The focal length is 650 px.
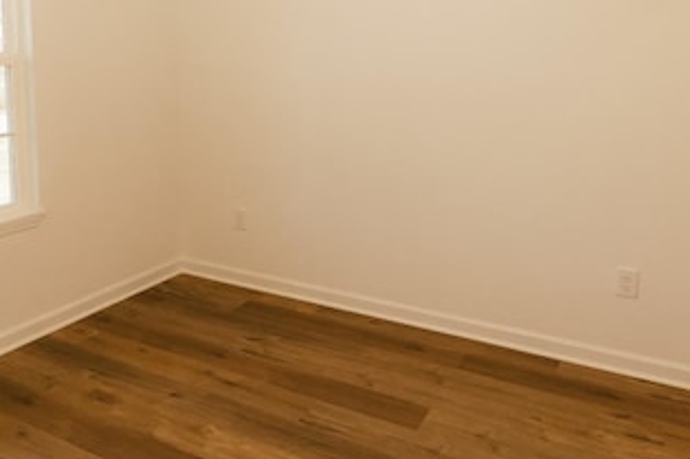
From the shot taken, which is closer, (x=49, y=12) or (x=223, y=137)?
(x=49, y=12)

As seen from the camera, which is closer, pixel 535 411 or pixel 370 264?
pixel 535 411

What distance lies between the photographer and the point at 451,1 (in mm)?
2953

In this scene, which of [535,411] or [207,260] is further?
[207,260]

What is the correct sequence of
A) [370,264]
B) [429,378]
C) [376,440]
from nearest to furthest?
[376,440] < [429,378] < [370,264]

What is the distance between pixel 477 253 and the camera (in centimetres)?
320

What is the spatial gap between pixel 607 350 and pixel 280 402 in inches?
57.3

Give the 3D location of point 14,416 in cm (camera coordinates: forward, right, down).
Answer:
(242, -126, 71)

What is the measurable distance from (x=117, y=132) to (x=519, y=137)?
6.64 feet

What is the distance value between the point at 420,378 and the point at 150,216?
5.85 feet

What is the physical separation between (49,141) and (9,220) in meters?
0.42

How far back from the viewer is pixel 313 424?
8.23 ft

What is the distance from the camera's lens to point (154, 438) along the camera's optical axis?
2357mm

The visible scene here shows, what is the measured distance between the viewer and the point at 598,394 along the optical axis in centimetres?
286

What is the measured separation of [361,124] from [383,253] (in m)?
0.67

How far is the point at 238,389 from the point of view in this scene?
2714 mm

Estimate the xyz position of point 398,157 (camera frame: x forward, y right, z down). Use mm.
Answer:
(3240, 252, -368)

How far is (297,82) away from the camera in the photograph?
11.1 feet

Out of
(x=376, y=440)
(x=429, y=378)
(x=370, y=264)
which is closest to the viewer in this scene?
(x=376, y=440)

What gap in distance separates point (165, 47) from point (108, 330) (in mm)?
1608

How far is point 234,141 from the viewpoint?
3649mm

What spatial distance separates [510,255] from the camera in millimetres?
3139

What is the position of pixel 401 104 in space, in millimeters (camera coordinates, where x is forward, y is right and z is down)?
(3171, 261, -619)
